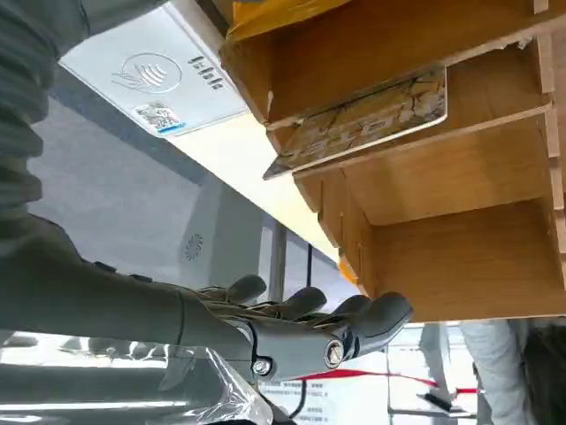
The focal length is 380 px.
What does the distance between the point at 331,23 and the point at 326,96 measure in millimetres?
37

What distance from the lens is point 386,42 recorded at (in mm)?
137

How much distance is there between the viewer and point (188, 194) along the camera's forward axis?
199.0cm

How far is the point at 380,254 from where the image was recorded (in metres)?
0.235

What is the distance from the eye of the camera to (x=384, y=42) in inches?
5.40

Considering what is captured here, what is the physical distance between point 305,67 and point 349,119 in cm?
4.4

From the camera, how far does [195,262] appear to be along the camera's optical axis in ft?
3.935

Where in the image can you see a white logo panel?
(156, 72)

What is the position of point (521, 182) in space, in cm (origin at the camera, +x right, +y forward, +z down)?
(12.5, 19.6, -1.6)

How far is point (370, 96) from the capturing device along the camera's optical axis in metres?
0.135

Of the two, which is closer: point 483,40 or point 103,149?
point 483,40

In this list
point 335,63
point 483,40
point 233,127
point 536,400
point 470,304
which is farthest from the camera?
point 536,400

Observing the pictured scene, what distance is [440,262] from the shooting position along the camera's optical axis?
0.703 feet

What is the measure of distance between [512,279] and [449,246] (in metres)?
0.036

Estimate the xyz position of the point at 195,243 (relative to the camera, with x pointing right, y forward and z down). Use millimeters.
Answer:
(-278, 1238, 98)

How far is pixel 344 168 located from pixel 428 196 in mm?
51

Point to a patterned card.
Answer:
(363,118)

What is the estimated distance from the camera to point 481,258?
20.4 cm

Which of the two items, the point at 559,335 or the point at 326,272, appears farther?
the point at 326,272
